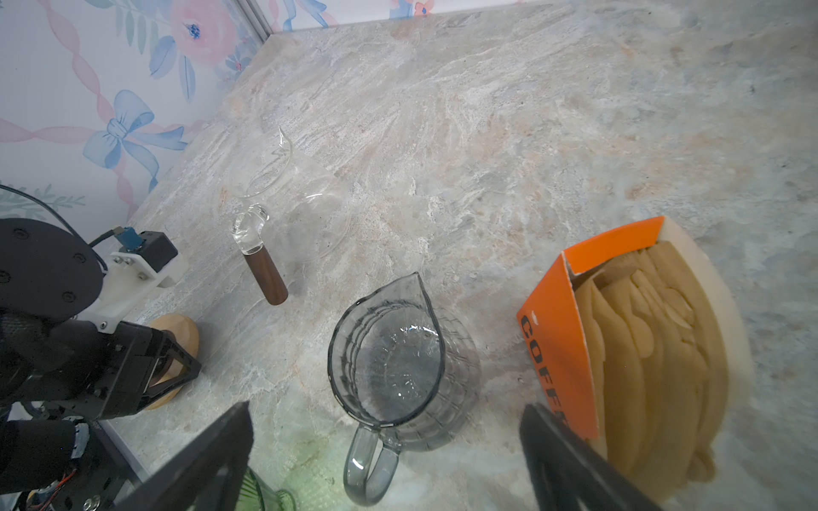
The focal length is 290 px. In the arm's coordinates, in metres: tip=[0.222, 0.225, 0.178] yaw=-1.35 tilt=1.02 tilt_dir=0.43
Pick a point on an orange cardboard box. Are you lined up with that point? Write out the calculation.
Orange cardboard box: pixel (549, 313)
Going straight down, the gripper lands at: (442, 424)
Offset right in the image ≈ 0.076 m
Offset up in the image ≈ 0.054 m
Image right, in the arm's axes = (cos(yaw), sin(yaw)) = (cos(-1.35), sin(-1.35)) = (0.219, -0.976)
Image up, in the arm's axes = (-sin(yaw), cos(yaw)) = (0.976, 0.219)
Move = offset right × image right + offset up × image up = 0.076 × (0.219, -0.976) + 0.054 × (0.976, 0.219) = (0.069, -0.062) m
Goal = tip + move = (0.222, 0.225) + (0.069, -0.062) = (0.291, 0.163) m
Distance to move = √(0.069² + (-0.062)²) = 0.093 m
Lined up (within 0.02 m)? 0.093 ≥ 0.02, so no
